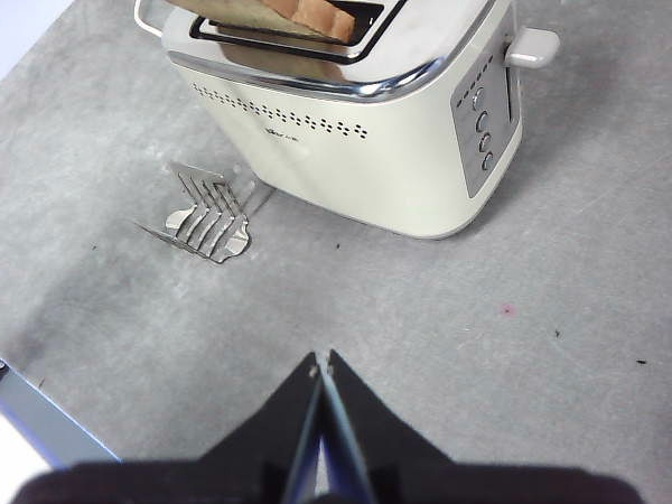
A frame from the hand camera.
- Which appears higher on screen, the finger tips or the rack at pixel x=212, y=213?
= the rack at pixel x=212, y=213
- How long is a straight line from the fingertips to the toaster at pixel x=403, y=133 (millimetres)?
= 222
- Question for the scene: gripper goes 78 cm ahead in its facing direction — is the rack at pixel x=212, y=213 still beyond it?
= no
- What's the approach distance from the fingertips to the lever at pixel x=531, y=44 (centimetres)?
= 24.1
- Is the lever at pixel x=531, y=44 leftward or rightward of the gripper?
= right
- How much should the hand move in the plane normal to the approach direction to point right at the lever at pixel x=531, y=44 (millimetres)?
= right: 130, up: 87
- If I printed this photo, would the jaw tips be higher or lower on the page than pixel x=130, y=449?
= higher
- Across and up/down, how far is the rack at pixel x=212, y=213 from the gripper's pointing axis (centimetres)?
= left: 11.8, down: 7.0
